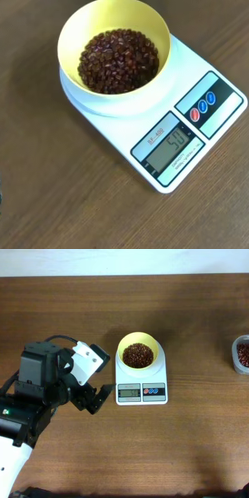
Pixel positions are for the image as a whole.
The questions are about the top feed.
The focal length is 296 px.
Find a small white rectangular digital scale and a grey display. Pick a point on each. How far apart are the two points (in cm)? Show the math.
Small white rectangular digital scale: at (187, 60), depth ≈ 36.9 cm
Grey display: at (167, 146), depth ≈ 33.0 cm
Offset in the image plane ≈ 10.4 cm
Depth offset = 36.9 - 33.0 = 3.9 cm
Total distance = sqrt(offset in the image plane^2 + depth offset^2) = sqrt(10.4^2 + 3.9^2) = 11.1 cm
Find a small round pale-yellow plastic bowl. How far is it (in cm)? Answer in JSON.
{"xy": [69, 42], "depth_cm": 32.7}
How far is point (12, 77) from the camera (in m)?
0.391
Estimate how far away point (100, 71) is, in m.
0.342
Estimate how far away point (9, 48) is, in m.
0.411
